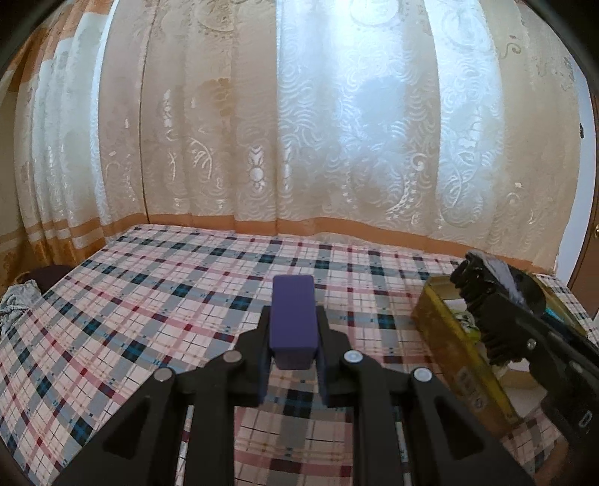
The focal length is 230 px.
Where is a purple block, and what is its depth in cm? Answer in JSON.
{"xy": [294, 326], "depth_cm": 9.2}
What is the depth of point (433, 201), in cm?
34.2
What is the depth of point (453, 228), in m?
0.354
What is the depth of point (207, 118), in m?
0.331
